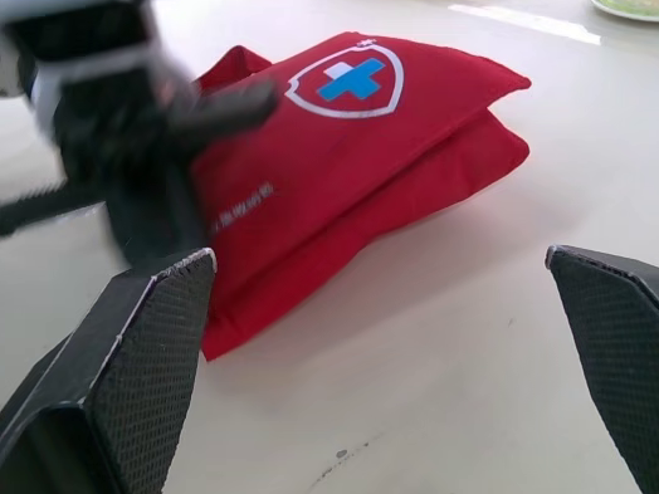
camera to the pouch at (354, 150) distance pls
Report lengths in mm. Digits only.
217
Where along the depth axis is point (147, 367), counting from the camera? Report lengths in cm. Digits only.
7.0
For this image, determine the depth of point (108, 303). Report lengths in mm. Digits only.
72
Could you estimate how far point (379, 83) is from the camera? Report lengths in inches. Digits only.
9.3
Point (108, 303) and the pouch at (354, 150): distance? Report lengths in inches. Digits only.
6.3
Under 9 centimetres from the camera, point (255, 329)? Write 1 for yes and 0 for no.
0
